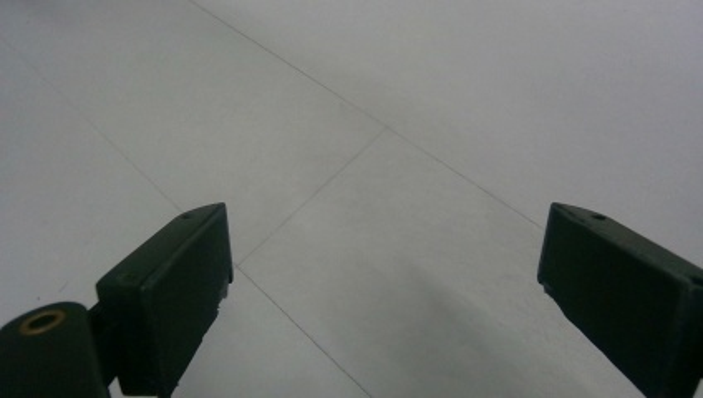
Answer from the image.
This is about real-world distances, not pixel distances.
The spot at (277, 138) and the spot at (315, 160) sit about 22 mm from each other.
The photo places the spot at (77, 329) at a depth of 54 mm.
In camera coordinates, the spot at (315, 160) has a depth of 162 mm.
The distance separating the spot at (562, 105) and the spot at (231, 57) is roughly 176 mm.
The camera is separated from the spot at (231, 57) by 195 mm.
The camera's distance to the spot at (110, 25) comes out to 206 mm.
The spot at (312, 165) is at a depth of 161 mm.
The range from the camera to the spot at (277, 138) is 168 mm.
